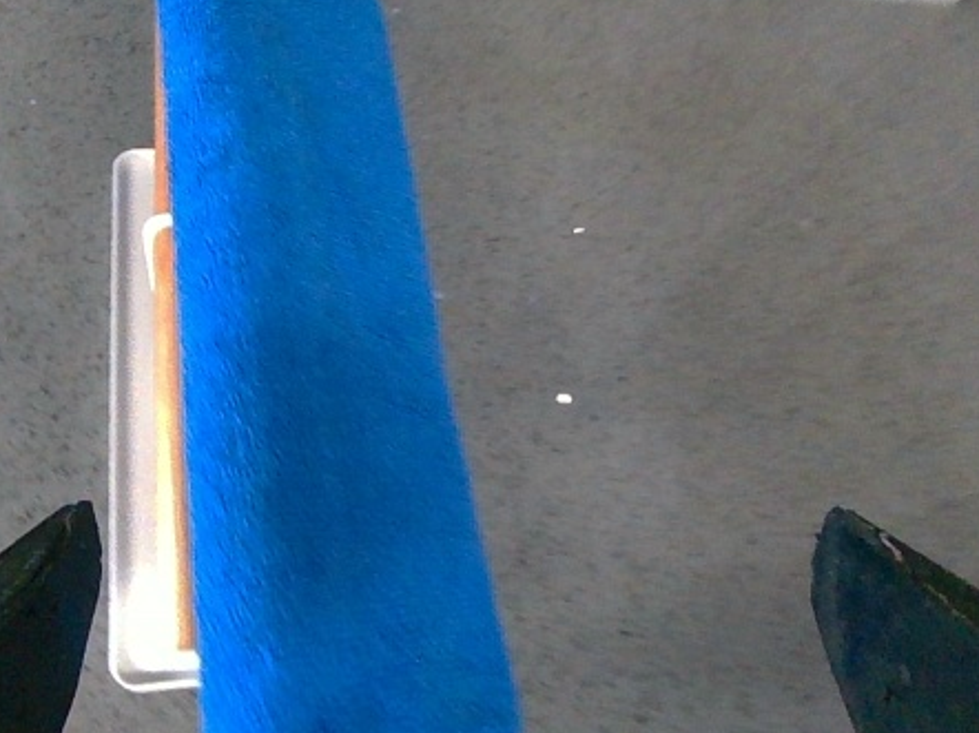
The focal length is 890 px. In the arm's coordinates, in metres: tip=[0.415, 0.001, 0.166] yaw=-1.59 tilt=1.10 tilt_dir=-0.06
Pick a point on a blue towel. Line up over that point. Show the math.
Blue towel: at (357, 680)
Spot straight below the gripper: (352, 730)
Gap right in the image ≈ 0.002 m
Gap up in the image ≈ 0.011 m
Image right, in the arm's axes = (cos(yaw), sin(yaw)) = (cos(-1.59), sin(-1.59)) = (-0.019, -1.000)
Image up, in the arm's axes = (-sin(yaw), cos(yaw)) = (1.000, -0.019)
Move = gap right × image right + gap up × image up = 0.002 × (-0.019, -1.000) + 0.011 × (1.000, -0.019) = (0.011, -0.002) m
Target = tip + move = (0.415, 0.001) + (0.011, -0.002) = (0.426, -0.001) m
Length of the move = √(0.011² + (-0.002)²) = 0.011 m
Lined up to begin with (within 0.02 m)? 0.011 < 0.02, so yes
